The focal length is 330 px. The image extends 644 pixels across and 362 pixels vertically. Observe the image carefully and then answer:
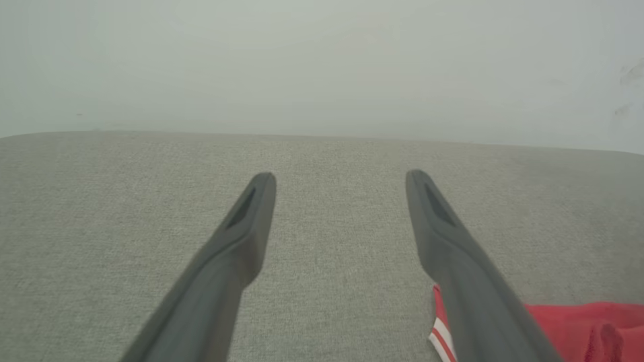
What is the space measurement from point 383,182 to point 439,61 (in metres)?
0.351

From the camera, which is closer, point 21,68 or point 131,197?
point 131,197

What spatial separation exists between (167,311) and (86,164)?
1.271ft

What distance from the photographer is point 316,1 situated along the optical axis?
524mm

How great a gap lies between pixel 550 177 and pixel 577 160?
0.322 feet

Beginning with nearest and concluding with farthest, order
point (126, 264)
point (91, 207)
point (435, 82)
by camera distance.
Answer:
1. point (126, 264)
2. point (91, 207)
3. point (435, 82)

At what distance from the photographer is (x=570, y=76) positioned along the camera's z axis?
621 millimetres

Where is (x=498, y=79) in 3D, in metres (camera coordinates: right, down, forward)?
(0.355, -0.206, 0.616)

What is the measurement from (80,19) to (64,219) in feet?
1.314

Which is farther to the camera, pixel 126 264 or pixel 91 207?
pixel 91 207

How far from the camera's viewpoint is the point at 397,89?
618mm

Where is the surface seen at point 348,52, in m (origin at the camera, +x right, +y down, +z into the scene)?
(0.047, -0.231, 0.574)

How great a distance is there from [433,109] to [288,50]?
0.308 meters

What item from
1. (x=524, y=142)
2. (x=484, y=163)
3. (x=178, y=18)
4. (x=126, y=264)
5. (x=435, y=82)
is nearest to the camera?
(x=126, y=264)

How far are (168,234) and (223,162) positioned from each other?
0.404 ft

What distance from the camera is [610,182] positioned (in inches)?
16.00

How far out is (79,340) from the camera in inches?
8.54

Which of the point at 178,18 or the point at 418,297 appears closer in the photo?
the point at 418,297

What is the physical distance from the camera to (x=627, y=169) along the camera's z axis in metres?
0.445

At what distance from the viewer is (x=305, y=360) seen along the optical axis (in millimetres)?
213

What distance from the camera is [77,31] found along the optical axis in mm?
538

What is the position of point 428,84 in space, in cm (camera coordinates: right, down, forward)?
(20.7, -19.0, 61.5)

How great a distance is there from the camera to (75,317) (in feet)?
0.748
